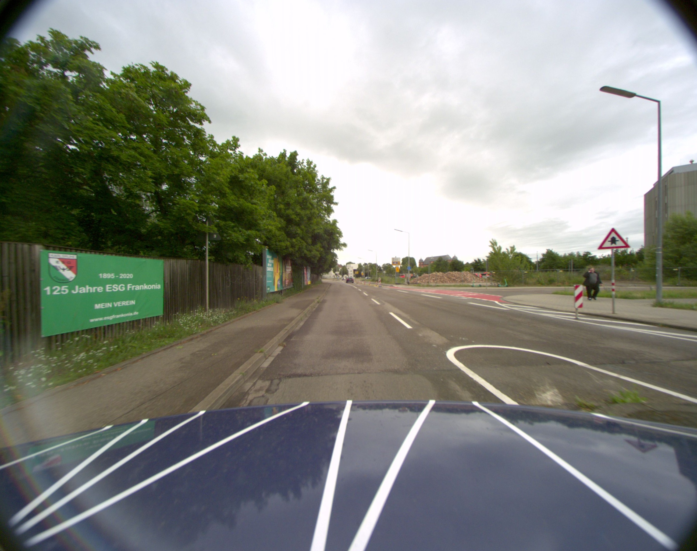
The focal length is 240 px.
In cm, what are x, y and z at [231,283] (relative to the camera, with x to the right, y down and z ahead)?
(-487, 21, 1006)

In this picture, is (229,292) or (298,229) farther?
(298,229)

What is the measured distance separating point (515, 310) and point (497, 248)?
2368 centimetres

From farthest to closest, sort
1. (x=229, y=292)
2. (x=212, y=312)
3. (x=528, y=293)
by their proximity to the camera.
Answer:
1. (x=528, y=293)
2. (x=229, y=292)
3. (x=212, y=312)

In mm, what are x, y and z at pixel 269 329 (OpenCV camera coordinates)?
(-2423, 1546, 7420)

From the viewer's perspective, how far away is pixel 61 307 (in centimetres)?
446

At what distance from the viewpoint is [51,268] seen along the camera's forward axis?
4.33 m

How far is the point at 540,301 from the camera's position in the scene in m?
16.8

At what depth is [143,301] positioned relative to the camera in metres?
6.10

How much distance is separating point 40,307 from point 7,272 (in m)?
0.69

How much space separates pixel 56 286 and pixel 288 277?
49.5ft

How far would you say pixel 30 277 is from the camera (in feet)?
13.4

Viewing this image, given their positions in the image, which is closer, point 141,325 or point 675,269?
point 141,325

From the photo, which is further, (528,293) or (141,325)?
(528,293)

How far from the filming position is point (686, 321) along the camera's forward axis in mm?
8544

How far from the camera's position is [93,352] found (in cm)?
451

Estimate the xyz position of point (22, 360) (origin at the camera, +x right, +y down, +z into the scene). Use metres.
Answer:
(-5.17, 1.29, 3.88)

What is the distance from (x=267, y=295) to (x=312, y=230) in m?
5.90

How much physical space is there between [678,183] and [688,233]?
47507mm

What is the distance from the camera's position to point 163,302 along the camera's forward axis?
671cm

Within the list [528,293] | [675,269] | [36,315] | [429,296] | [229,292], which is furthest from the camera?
[675,269]

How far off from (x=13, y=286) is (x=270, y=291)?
35.0 ft

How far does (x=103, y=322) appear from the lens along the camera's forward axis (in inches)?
204
